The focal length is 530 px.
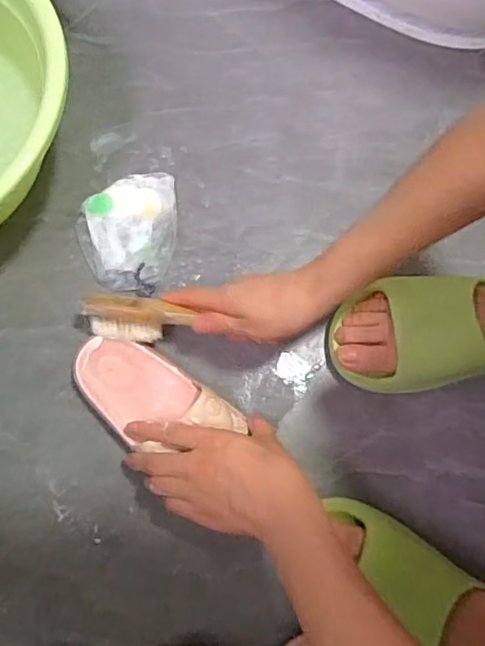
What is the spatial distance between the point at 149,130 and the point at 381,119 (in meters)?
0.27

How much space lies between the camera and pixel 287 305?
44.5cm

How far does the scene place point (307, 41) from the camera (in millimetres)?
652

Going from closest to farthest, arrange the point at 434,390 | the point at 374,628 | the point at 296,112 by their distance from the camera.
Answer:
the point at 374,628 < the point at 434,390 < the point at 296,112

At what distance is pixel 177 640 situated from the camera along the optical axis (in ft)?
1.60

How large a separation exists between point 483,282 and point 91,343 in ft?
1.29

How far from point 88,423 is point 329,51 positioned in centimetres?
52.3

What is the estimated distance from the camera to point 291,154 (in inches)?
24.21

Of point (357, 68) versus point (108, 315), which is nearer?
point (108, 315)

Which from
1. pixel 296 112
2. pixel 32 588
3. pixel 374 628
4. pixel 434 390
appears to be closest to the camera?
pixel 374 628

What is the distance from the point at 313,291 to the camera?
1.429 ft

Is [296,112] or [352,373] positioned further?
[296,112]

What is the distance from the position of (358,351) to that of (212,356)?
0.474ft

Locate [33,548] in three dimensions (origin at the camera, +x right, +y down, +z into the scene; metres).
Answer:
(-0.202, 0.214, 0.502)

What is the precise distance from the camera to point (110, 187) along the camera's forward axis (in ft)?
1.86

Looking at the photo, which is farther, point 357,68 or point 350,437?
point 357,68

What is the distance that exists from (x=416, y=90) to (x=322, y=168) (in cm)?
15.8

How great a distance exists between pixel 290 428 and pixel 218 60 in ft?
1.47

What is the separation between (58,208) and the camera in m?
0.57

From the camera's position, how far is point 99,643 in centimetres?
48.5

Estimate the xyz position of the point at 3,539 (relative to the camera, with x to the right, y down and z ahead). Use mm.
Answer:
(-231, 207, 501)

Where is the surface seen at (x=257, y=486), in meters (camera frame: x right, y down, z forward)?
(0.009, 0.121, 0.413)

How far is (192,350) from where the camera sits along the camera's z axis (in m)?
0.56
